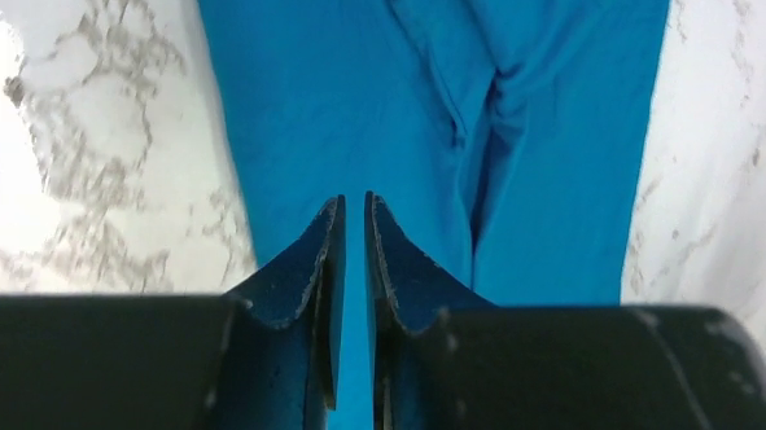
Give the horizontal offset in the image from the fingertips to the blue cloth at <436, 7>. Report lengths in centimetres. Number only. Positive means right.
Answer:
+3.3
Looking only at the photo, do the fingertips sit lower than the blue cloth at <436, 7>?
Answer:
yes
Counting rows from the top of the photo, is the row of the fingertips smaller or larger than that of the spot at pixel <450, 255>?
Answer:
smaller
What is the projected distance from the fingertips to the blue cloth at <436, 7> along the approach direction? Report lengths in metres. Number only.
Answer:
0.092
